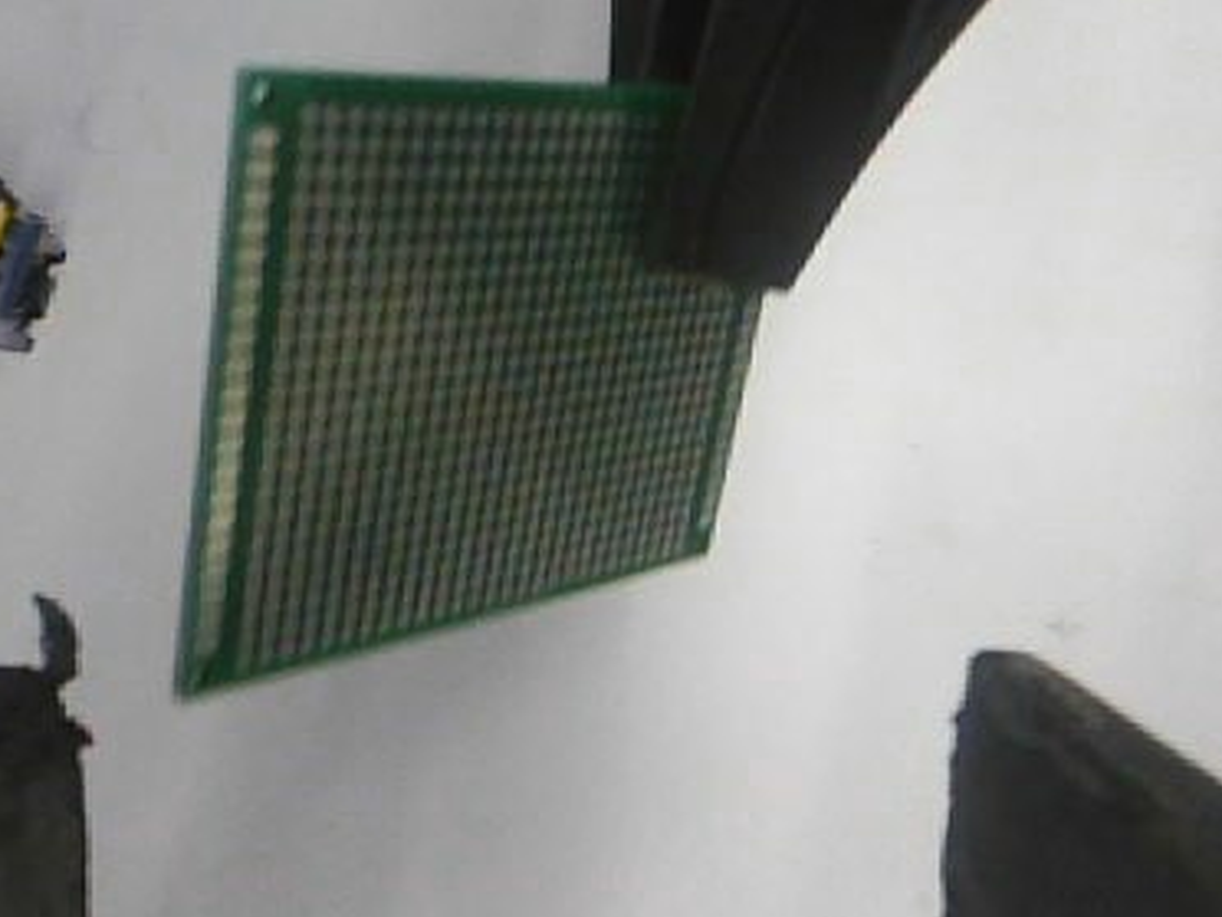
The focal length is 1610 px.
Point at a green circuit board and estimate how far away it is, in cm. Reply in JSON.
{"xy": [474, 405], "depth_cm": 15.8}
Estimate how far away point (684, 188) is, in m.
0.164
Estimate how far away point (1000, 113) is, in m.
0.369
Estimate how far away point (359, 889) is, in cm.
32.8
